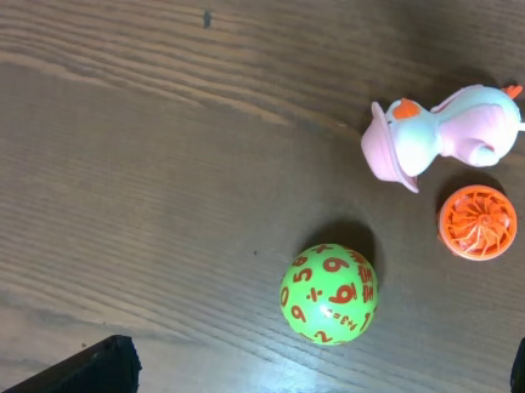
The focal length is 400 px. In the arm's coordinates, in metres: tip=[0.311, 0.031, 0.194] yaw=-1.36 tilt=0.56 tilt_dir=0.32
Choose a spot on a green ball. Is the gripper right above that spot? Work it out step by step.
Green ball: at (329, 291)
Going straight down, the gripper lands at: (331, 298)
Gap right in the image ~ 0.000 m
Gap up in the image ~ 0.004 m
Image right, in the arm's axes = (cos(yaw), sin(yaw)) = (cos(-1.36), sin(-1.36)) = (0.209, -0.978)
Image up, in the arm's axes = (-sin(yaw), cos(yaw)) = (0.978, 0.209)
Move = gap right * image right + gap up * image up = 0.000 * (0.209, -0.978) + 0.004 * (0.978, 0.209) = (0.004, 0.001) m
Goal = tip + move = (0.311, 0.031) + (0.004, 0.001) = (0.315, 0.032) m
Length of the move = sqrt(0.004**2 + 0.001**2) = 0.004 m
Lined up (within 0.02 m)? 0.004 < 0.02, so yes
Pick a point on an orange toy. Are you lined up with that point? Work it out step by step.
Orange toy: at (478, 217)
Going straight down, the gripper lands at: (331, 298)
Gap right in the image ~ 0.099 m
Gap up in the image ~ 0.052 m
Image right, in the arm's axes = (cos(yaw), sin(yaw)) = (cos(-1.36), sin(-1.36)) = (0.209, -0.978)
Image up, in the arm's axes = (-sin(yaw), cos(yaw)) = (0.978, 0.209)
Move = gap right * image right + gap up * image up = 0.099 * (0.209, -0.978) + 0.052 * (0.978, 0.209) = (0.072, -0.086) m
Goal = tip + move = (0.311, 0.031) + (0.072, -0.086) = (0.383, -0.055) m
Length of the move = sqrt(0.072**2 + (-0.086)**2) = 0.112 m
Lined up (within 0.02 m)? 0.112 >= 0.02, so no
